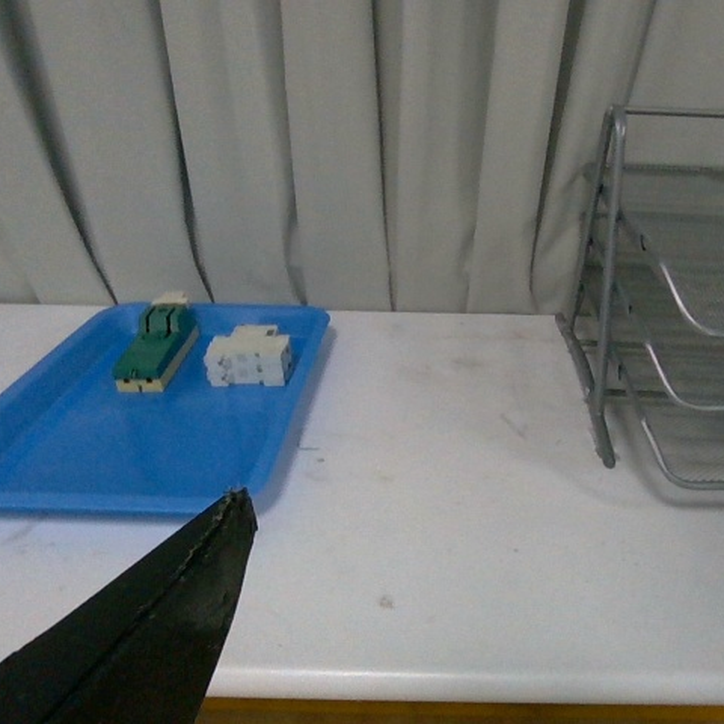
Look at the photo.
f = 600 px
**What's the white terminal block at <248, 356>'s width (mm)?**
85 millimetres

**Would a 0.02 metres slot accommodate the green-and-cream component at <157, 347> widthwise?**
no

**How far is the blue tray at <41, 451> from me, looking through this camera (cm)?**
51 centimetres

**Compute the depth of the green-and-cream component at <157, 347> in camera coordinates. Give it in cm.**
61 centimetres

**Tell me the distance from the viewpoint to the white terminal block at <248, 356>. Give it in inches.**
23 inches

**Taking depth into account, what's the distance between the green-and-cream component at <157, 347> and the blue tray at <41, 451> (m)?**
0.15 metres

